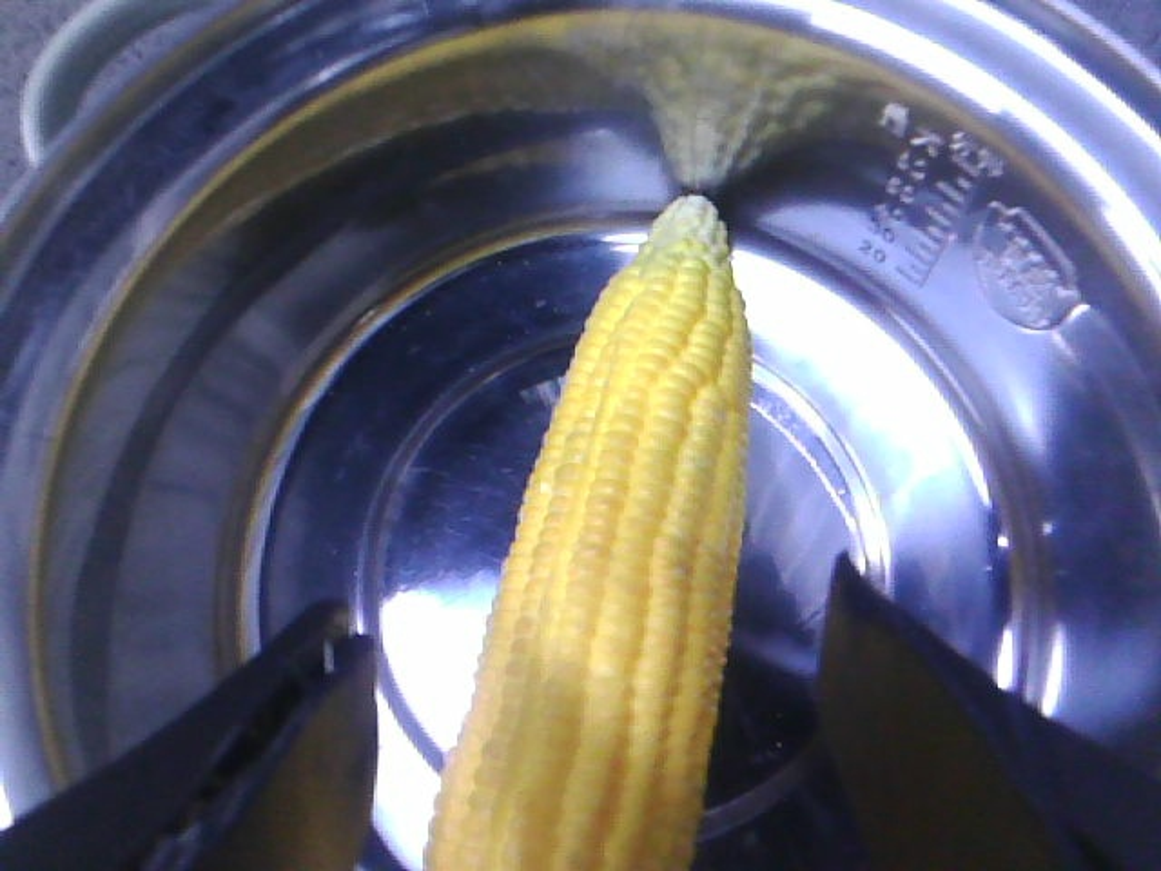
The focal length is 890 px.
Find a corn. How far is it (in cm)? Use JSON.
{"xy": [577, 761], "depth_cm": 15.2}
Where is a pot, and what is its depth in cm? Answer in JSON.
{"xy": [303, 273], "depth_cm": 21.1}
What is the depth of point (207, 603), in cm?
20.6
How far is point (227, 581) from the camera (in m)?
0.212
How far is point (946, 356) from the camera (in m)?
0.206
